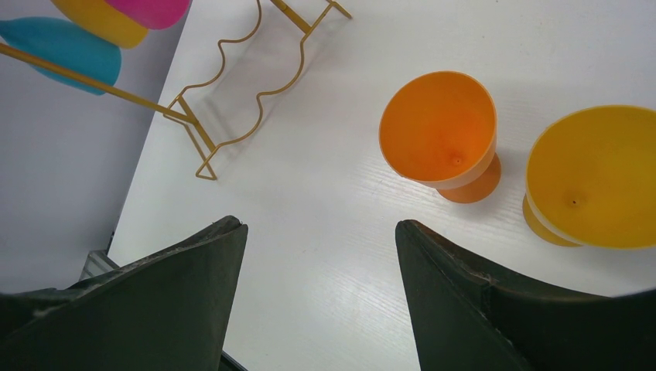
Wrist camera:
How far away does the surface at 113,32 sit from the point where this was shot in cm? -> Close to 41.2 cm.
what is distance between the surface at 63,240 and the surface at 391,345
Answer in cm. -> roughly 67.4 cm
Need to know the nearer one: the surface at 66,271 or the surface at 391,345. -> The surface at 391,345 is nearer the lens.
Checking: how far is the surface at 63,240 from my camera right now in cm? -> 67.0 cm from the camera.
Measure the straight-line distance from the surface at 113,32 to the surface at 328,109. Answer in cm. -> Roughly 29.1 cm in a straight line.
Which has the larger distance to the camera, the surface at 502,67 or the surface at 328,109? -> It would be the surface at 328,109.
How far off is the surface at 276,164 from whoever took this picture in cm? -> About 51.6 cm.
